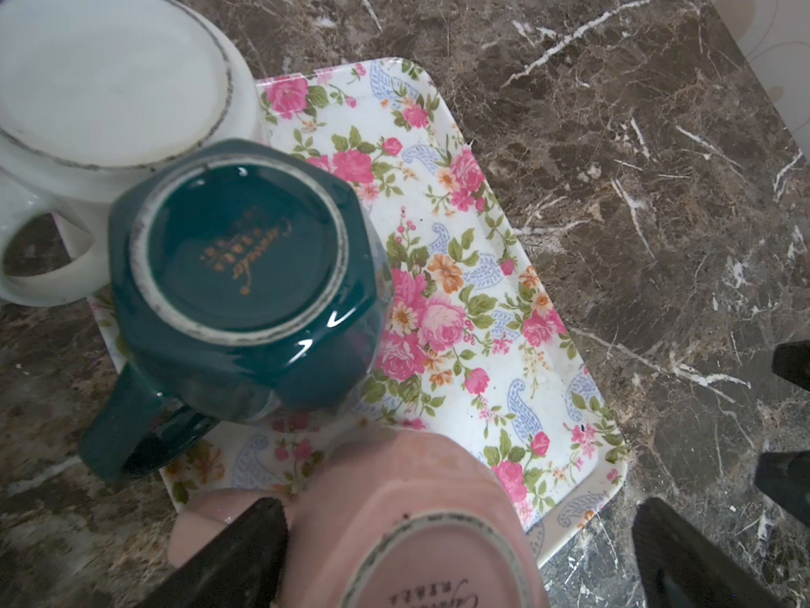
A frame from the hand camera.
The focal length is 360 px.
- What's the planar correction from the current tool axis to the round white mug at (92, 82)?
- It's 11.5 centimeters to the left and 10.0 centimeters up in the gripper's frame.
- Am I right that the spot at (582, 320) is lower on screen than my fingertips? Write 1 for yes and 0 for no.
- 0.
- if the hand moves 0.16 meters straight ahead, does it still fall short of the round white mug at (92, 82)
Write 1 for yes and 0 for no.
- 0
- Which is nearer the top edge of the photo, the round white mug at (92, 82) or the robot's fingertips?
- The round white mug at (92, 82) is nearer the top of the photo than the robot's fingertips.
